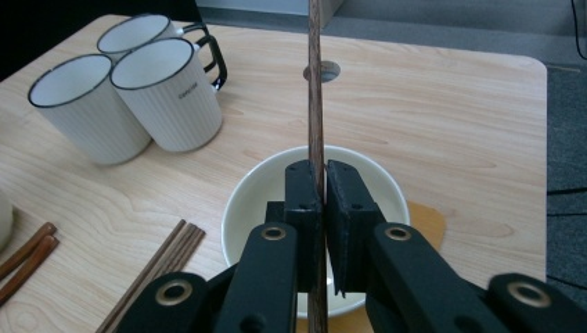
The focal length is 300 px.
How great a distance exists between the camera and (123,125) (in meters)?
0.325

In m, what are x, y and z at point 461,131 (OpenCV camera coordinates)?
(0.171, -0.035, 0.303)

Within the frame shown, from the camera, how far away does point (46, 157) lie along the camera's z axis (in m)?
0.385

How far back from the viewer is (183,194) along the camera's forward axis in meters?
0.310

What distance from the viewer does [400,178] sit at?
0.281 meters

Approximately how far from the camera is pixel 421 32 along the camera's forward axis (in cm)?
144.4

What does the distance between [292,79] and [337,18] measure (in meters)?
1.449

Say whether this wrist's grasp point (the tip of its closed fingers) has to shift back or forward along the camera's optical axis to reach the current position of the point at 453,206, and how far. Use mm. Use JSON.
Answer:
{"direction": "forward", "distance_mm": 143}

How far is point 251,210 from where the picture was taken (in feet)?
0.743

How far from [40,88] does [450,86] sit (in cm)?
44.5

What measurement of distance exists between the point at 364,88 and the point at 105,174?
0.323 metres

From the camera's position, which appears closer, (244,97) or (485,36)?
(244,97)

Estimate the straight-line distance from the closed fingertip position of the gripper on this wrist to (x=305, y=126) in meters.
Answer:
0.236

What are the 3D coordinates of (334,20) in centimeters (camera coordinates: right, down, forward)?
(23.0, -80.1, 164.5)

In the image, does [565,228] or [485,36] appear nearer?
[565,228]

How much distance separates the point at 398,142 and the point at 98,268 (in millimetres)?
311

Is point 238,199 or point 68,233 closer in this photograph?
point 238,199

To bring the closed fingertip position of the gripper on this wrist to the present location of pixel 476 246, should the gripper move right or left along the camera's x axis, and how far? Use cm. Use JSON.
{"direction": "right", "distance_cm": 13.5}

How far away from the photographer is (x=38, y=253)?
0.287 metres

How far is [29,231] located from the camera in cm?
31.4

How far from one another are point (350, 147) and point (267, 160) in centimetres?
11.7

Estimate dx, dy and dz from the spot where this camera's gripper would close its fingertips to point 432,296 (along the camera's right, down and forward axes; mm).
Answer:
(15, 16, -61)

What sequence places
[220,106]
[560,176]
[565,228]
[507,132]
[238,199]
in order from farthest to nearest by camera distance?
[560,176], [565,228], [220,106], [507,132], [238,199]

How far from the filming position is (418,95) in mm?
344

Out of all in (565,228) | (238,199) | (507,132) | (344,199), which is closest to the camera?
(344,199)

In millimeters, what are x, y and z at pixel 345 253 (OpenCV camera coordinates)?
(14, 22, 77)

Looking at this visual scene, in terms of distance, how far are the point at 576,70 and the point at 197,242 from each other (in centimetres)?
151.8
